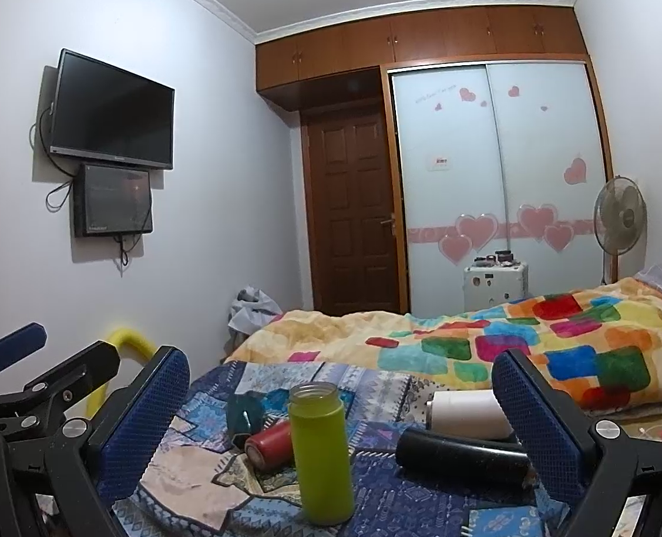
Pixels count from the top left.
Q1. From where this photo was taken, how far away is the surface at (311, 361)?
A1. 1.0 m

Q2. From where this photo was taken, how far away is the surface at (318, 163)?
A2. 3.2 m

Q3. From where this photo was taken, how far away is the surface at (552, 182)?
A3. 2.0 m

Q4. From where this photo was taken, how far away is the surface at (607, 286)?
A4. 1.2 m

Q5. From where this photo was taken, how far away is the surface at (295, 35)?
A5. 2.5 m

